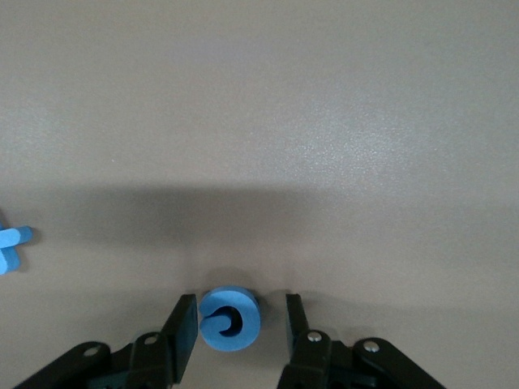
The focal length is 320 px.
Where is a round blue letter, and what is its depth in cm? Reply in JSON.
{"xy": [229, 318], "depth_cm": 15.5}
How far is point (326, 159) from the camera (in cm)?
15.5
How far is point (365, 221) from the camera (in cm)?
15.6
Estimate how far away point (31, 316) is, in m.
0.165
